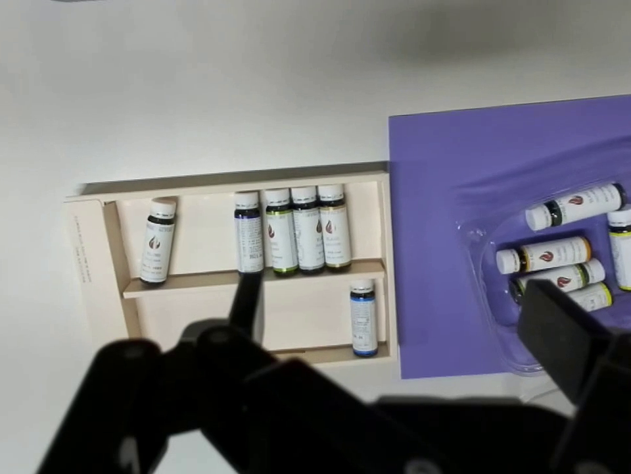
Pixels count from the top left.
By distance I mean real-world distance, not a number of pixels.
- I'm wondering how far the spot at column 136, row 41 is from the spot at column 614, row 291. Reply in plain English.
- roughly 19.2 inches
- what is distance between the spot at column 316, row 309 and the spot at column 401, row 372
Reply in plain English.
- About 4.3 inches, straight-line.
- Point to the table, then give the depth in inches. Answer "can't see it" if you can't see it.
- column 0, row 151, 16.8 inches
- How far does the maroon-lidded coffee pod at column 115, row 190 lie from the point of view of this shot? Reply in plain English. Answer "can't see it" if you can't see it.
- can't see it
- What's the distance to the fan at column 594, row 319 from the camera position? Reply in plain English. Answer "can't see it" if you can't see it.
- can't see it
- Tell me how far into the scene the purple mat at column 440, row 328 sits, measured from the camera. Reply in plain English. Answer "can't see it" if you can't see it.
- It's roughly 18.8 inches from the lens.
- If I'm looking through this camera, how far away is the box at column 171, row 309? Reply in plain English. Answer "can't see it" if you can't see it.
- 18.6 inches or so.
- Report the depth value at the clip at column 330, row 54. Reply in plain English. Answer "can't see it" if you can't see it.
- can't see it
